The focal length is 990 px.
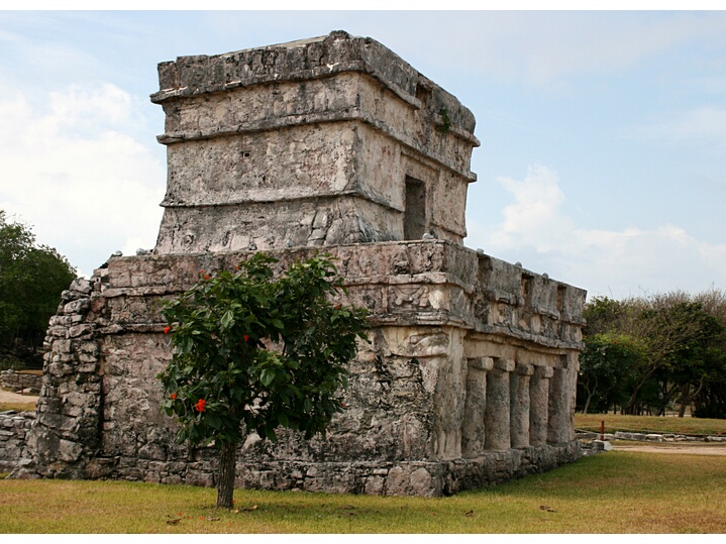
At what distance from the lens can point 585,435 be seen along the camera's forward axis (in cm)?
2374

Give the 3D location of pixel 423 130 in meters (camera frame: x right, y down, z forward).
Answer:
(0.85, -1.99, 14.00)

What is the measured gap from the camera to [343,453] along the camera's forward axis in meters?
10.7

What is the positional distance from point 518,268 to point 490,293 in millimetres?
1158

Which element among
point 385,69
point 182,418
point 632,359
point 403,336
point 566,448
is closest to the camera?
point 182,418

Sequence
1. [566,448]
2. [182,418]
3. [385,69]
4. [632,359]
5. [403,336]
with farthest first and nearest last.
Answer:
[632,359] → [566,448] → [385,69] → [403,336] → [182,418]

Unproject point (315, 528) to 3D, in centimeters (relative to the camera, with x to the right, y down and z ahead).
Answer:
(-40, 215, 831)

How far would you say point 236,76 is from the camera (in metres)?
12.9

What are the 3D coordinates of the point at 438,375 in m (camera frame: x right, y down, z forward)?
(0.80, 1.10, 10.51)

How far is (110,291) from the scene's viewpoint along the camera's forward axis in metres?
12.0

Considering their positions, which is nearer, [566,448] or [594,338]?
[566,448]

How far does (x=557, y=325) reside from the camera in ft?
49.1

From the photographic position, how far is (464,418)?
11685 mm

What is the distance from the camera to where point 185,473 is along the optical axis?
449 inches

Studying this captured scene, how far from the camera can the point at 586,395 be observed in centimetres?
3202

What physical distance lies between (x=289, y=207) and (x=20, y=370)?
20.8 meters

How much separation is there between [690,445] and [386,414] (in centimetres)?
1430

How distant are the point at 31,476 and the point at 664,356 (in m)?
25.0

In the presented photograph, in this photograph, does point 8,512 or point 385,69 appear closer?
point 8,512

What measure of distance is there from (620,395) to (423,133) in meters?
21.1

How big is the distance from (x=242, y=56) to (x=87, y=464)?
5487mm

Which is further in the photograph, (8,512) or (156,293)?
(156,293)

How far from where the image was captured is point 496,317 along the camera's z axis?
485 inches
